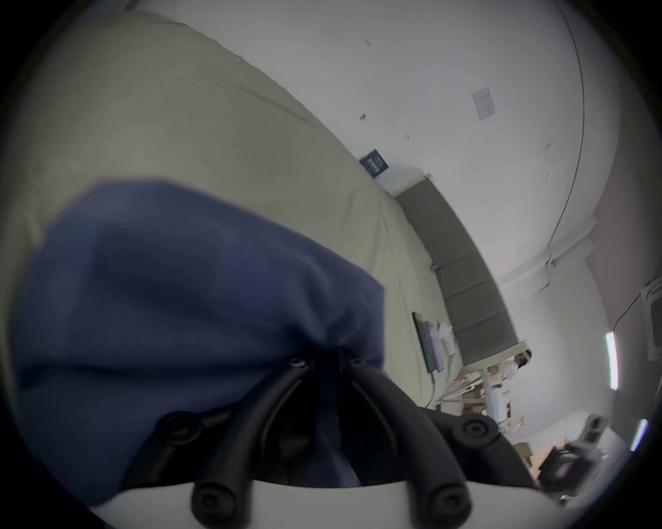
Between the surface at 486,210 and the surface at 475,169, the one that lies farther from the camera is the surface at 486,210.
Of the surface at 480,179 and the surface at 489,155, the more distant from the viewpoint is the surface at 480,179.
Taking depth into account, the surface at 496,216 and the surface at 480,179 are 48.0 cm apart.
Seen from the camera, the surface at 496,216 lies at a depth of 144.3 cm.
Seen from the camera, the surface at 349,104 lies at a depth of 80.2 cm.
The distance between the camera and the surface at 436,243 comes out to 91.7 cm.
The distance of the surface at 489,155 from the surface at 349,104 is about 116.8 cm.
